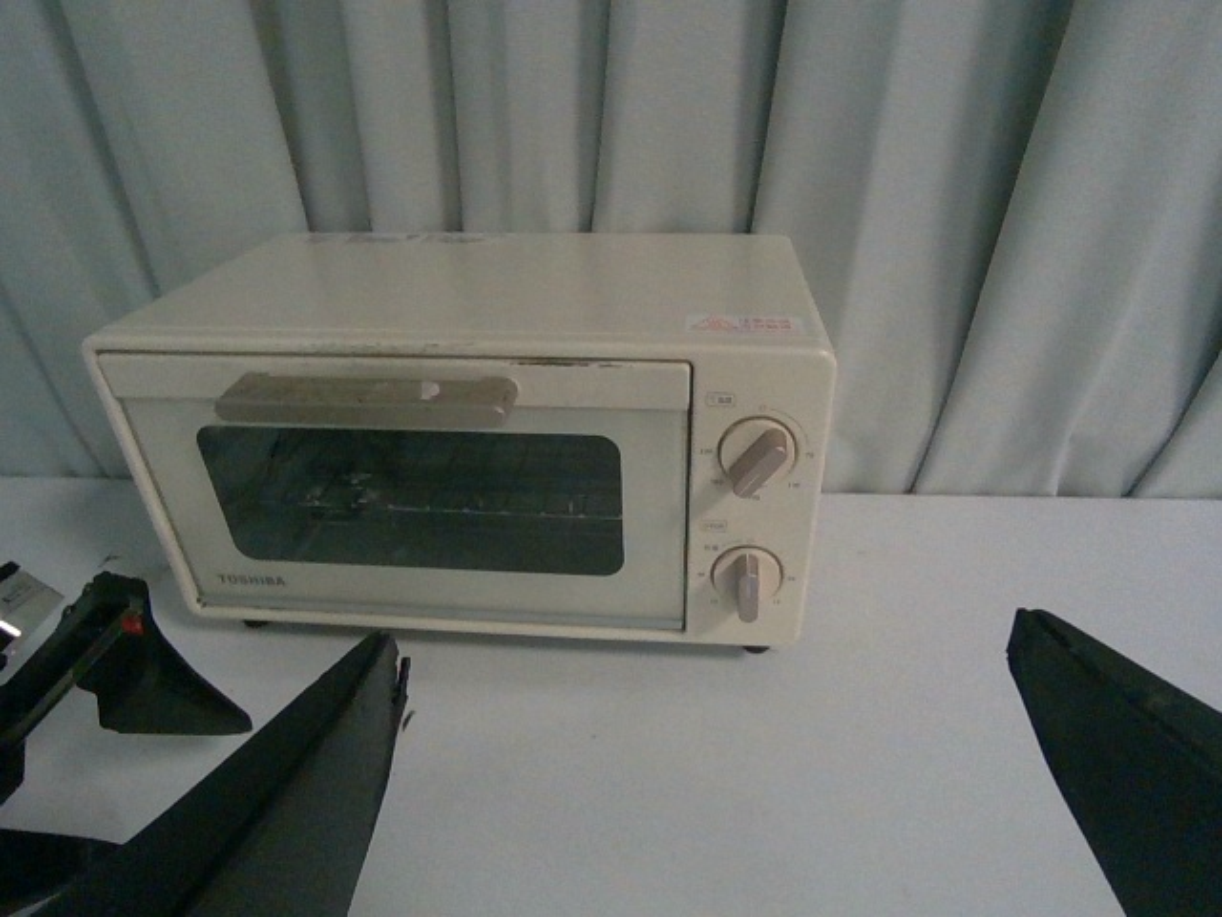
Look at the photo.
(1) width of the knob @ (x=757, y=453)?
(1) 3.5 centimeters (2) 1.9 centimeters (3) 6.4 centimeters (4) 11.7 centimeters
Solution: 1
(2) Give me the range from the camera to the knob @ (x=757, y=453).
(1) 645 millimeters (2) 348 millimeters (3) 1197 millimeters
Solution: 2
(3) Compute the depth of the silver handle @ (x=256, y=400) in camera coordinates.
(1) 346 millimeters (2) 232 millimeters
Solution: 1
